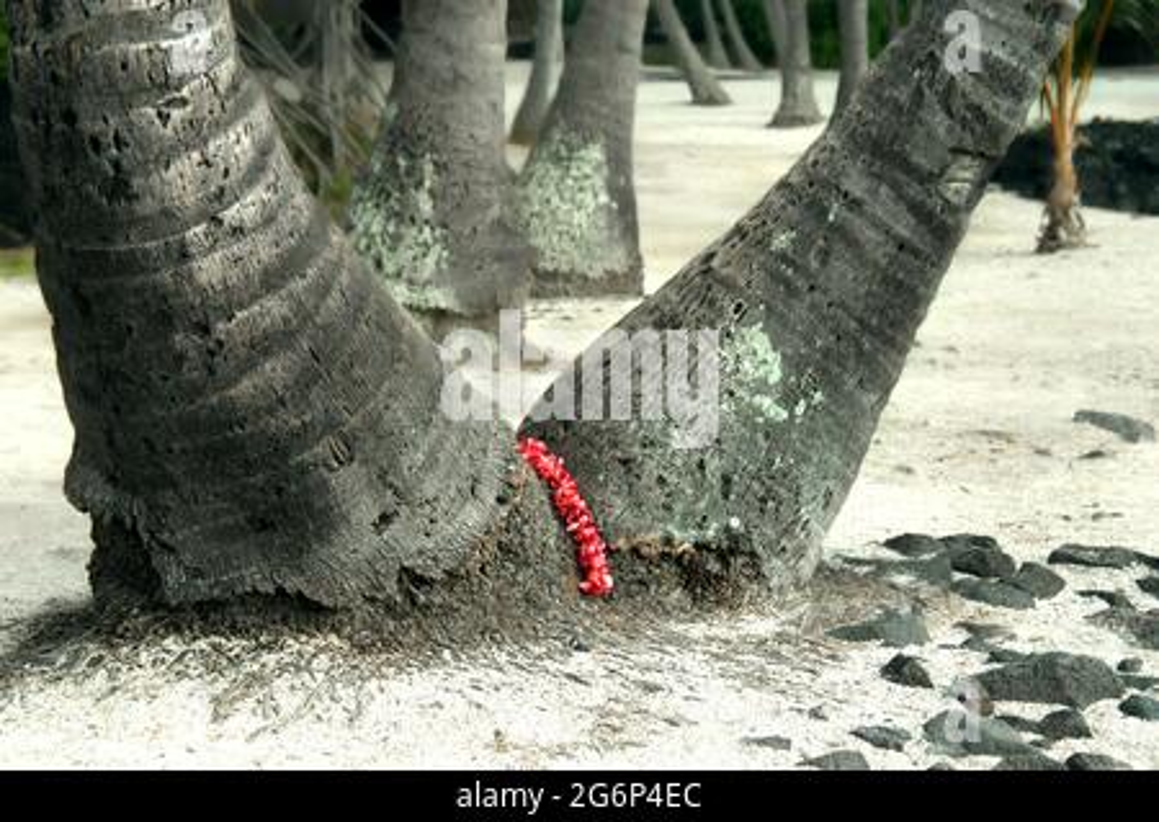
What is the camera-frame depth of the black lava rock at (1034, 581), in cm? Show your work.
Edges: (1018, 568), (1061, 591)
True size parallel to the image plane ≈ 14.3 cm
Size in the image = sqrt((1061 - 1018)^2 + (591 - 568)^2) = 49 px
Focal length ≈ 2210 px
Depth = focal length * true size / size in the image = 2210 * 14.3 / 49 = 645.0 cm
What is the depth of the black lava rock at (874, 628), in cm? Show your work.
Edges: (829, 634), (928, 630)
True size parallel to the image plane ≈ 26.9 cm
Size in the image = sqrt((928 - 829)^2 + (634 - 630)^2) = 99 px
Depth = focal length * true size / size in the image = 2210 * 26.9 / 99 = 600.5 cm
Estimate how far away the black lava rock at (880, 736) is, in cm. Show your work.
Edges: (850, 731), (908, 742)
True size parallel to the image plane ≈ 13.9 cm
Size in the image = sqrt((908 - 850)^2 + (742 - 731)^2) = 59 px
Depth = focal length * true size / size in the image = 2210 * 13.9 / 59 = 520.7 cm
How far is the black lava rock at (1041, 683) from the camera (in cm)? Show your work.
Edges: (975, 675), (1125, 688)
True size parallel to the image plane ≈ 38.2 cm
Size in the image = sqrt((1125 - 975)^2 + (688 - 675)^2) = 151 px
Depth = focal length * true size / size in the image = 2210 * 38.2 / 151 = 559.1 cm
